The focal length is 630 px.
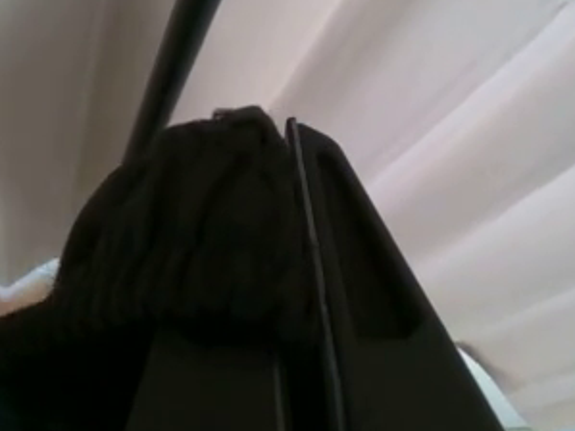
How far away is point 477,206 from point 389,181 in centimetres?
10.4

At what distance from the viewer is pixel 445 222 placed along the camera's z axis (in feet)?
2.486

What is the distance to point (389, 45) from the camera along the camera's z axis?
554 mm

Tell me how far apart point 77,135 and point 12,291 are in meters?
0.514

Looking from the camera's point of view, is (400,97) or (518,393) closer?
(400,97)

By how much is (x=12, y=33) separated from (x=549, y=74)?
1.682 ft

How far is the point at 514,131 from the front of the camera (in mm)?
604

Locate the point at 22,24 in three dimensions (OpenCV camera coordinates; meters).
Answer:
(-0.267, -0.192, 0.591)

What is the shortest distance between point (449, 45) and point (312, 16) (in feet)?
0.391

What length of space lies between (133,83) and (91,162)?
0.193 meters

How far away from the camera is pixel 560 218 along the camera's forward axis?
2.342 ft

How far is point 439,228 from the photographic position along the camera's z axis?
2.532 ft

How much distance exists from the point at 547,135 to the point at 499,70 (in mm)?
106

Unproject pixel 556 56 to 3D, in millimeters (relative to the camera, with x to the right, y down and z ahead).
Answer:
(218, -130, 518)

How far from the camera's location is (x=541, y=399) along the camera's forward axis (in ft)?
4.008

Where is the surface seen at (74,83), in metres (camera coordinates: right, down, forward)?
(-0.240, -0.148, 0.670)

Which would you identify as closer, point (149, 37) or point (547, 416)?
point (149, 37)

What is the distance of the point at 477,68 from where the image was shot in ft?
1.750

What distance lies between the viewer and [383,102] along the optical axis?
60.5 cm

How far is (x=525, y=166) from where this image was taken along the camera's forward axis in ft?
2.111
